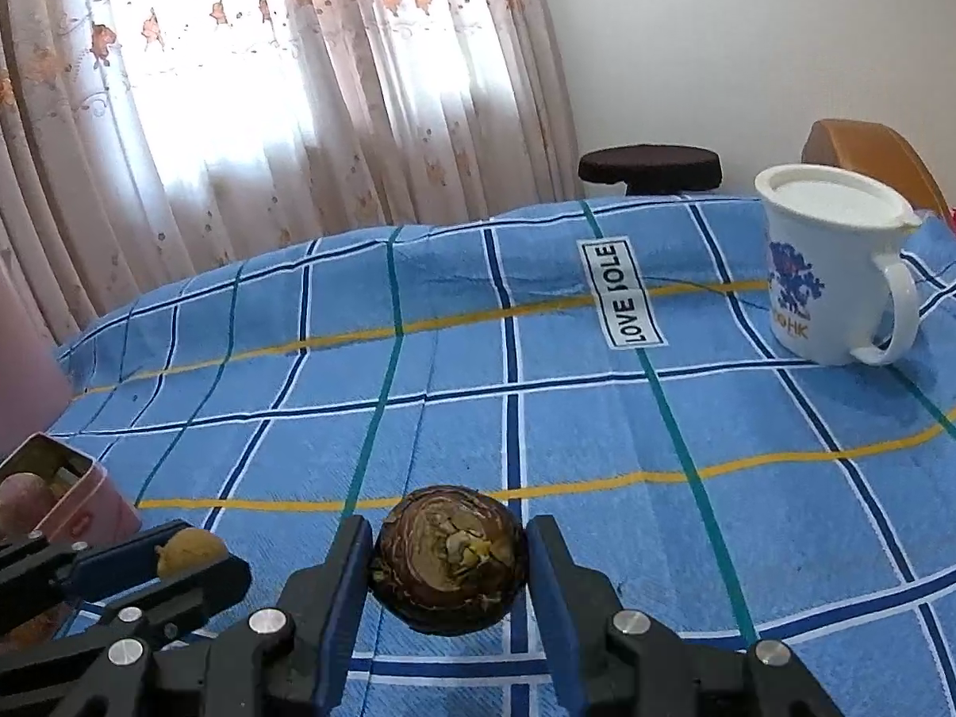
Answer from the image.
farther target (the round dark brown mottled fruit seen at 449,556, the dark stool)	dark stool
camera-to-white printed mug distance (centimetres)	16.6
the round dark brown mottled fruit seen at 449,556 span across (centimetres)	3.6
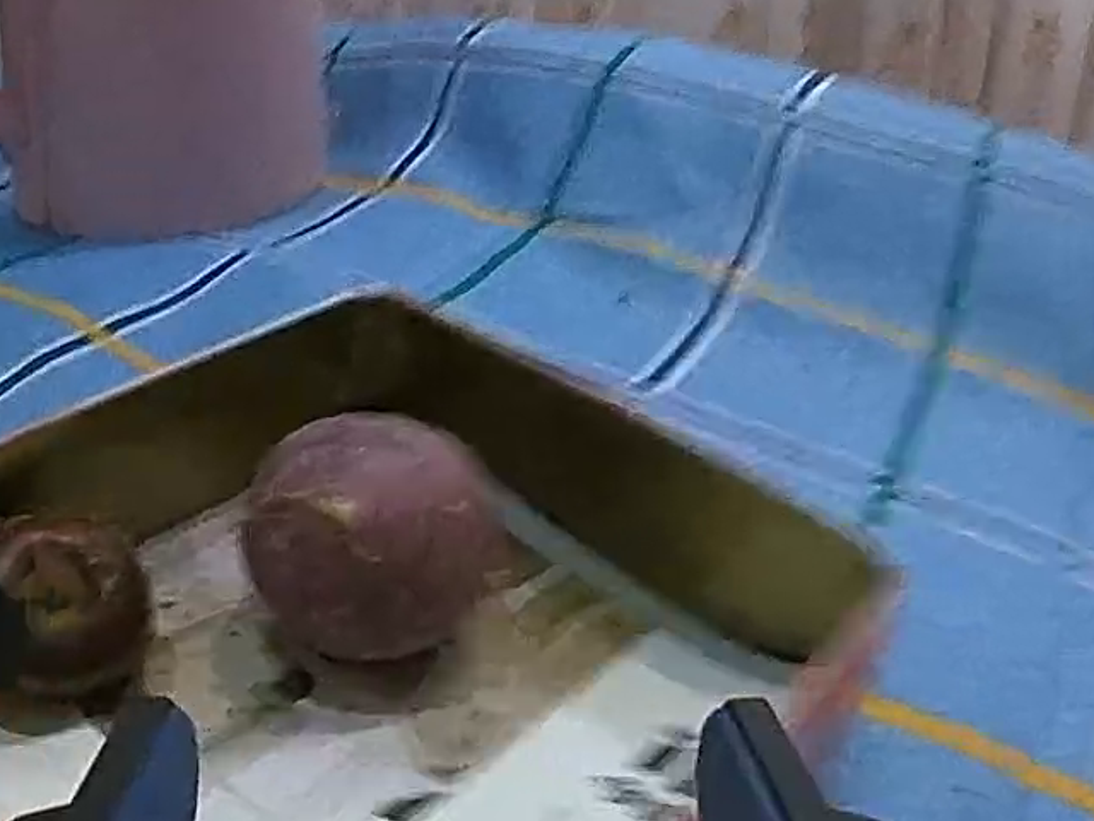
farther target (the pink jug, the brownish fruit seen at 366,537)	pink jug
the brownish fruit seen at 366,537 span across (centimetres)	4.8
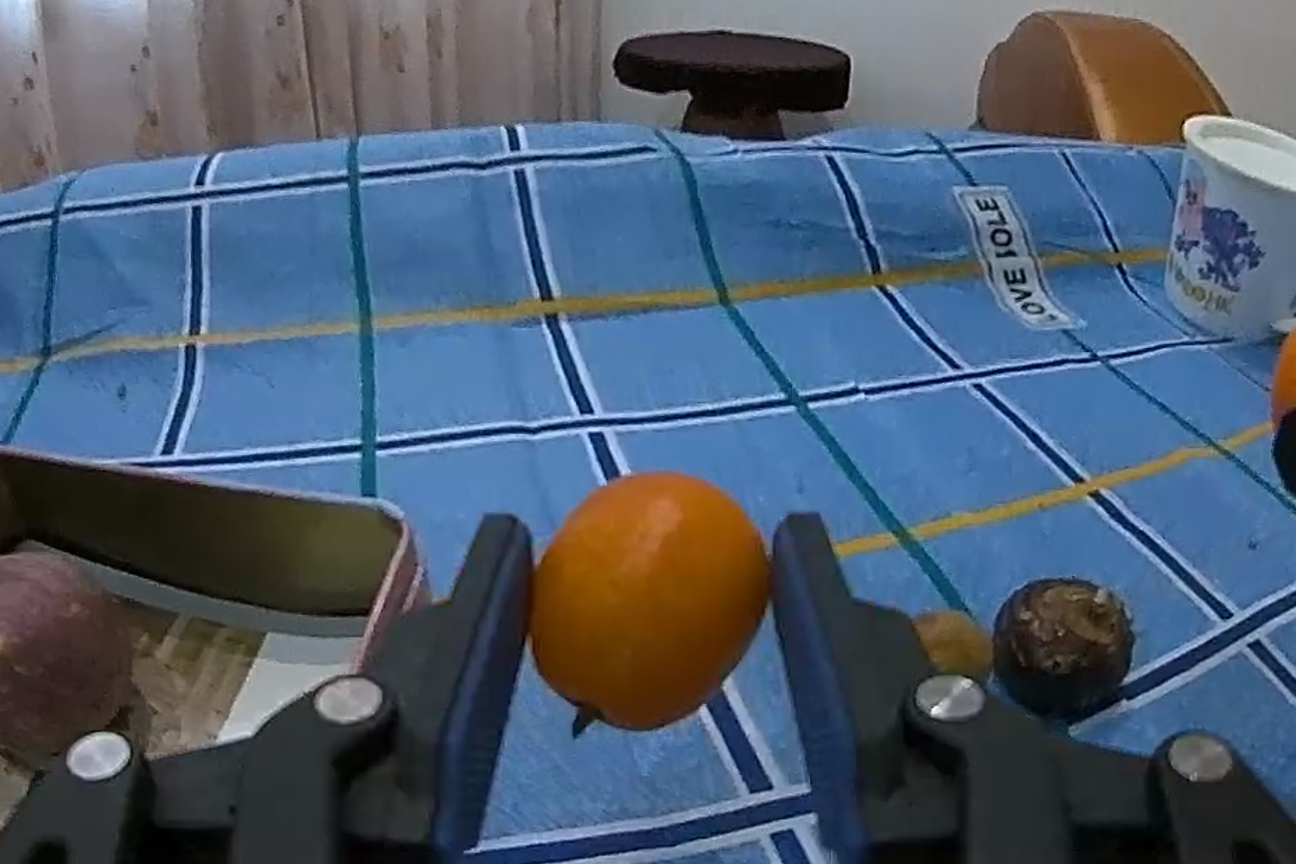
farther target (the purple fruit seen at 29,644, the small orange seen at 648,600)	purple fruit
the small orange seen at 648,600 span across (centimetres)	3.1
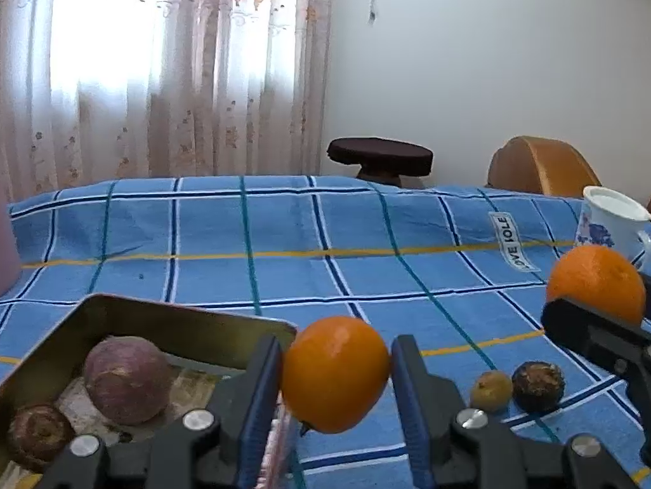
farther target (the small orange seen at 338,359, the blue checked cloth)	blue checked cloth
